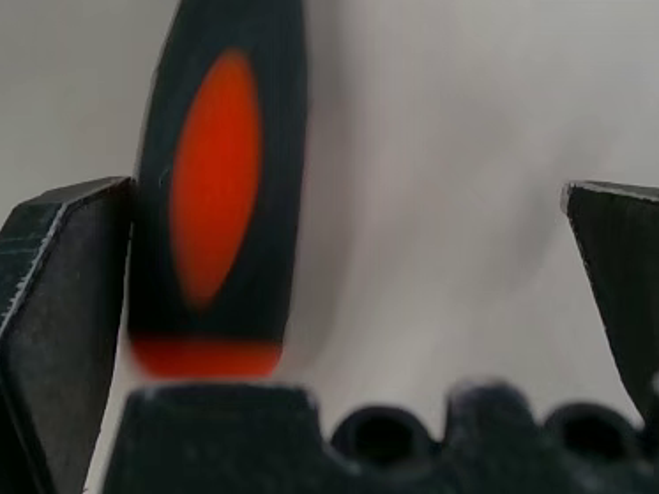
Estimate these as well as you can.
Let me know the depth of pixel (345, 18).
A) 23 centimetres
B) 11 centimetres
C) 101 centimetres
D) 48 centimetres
B
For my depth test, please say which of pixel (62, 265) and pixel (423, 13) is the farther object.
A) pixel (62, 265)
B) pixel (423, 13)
B
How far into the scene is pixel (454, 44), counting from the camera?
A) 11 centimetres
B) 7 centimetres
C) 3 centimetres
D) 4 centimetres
A
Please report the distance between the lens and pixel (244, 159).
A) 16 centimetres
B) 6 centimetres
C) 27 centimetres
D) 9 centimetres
D
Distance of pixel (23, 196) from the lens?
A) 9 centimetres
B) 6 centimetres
A
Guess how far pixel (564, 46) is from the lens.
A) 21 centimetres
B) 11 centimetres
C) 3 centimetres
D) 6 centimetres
B
